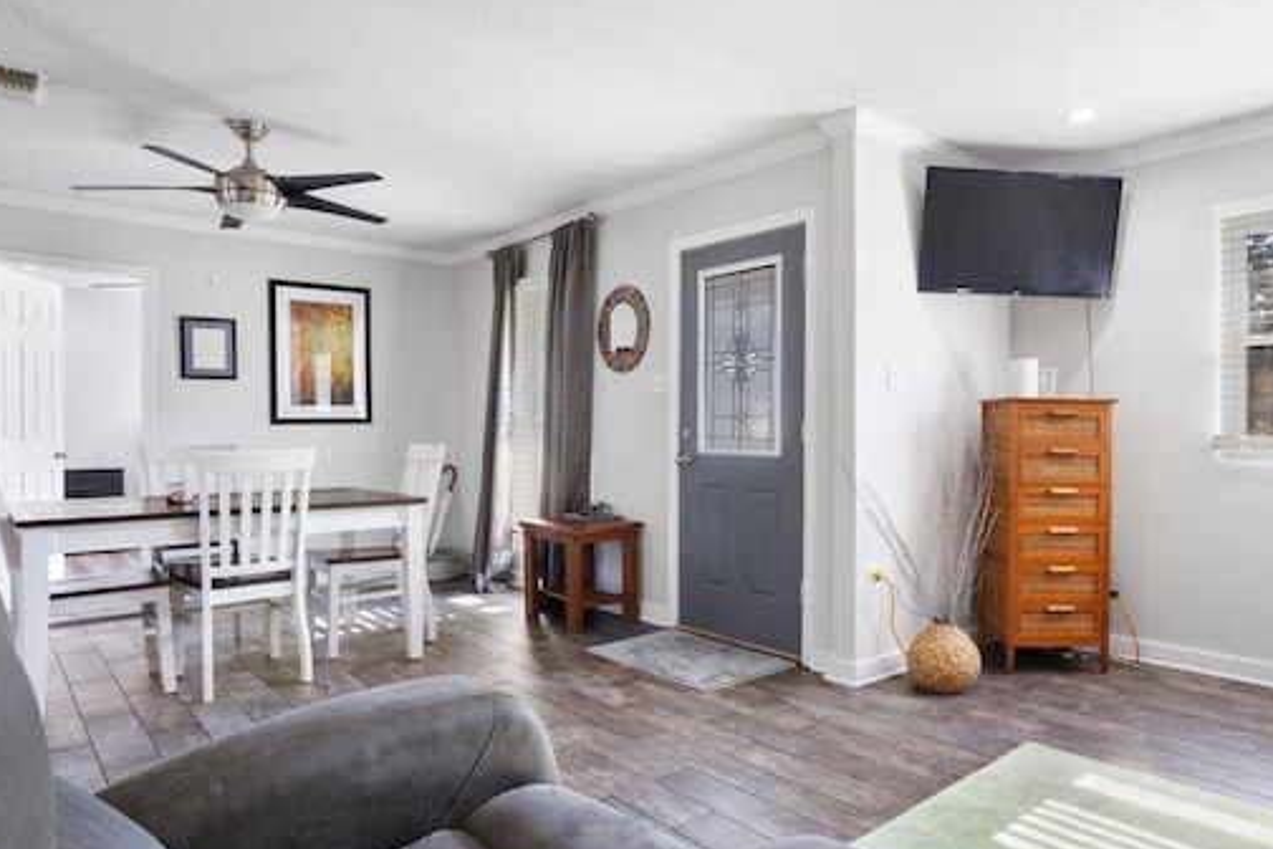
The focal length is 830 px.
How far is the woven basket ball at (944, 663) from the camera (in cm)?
339.8
